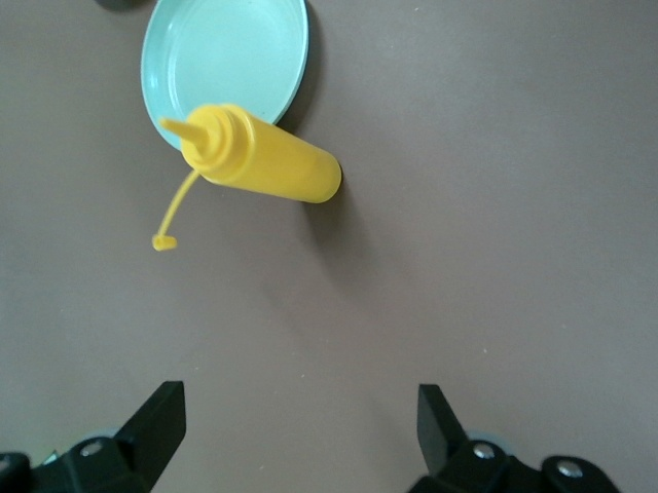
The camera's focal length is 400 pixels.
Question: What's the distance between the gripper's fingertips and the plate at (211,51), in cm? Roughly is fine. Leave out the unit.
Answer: 37

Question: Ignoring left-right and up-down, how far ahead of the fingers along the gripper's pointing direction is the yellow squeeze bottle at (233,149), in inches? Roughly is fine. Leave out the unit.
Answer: 3

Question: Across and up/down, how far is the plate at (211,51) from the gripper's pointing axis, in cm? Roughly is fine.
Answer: left 11, up 23

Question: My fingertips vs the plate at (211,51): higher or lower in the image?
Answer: lower

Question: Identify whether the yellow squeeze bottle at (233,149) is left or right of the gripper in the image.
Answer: left

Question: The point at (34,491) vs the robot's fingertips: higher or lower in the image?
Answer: lower

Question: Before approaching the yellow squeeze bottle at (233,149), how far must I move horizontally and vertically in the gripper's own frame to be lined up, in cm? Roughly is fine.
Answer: left 4, up 11

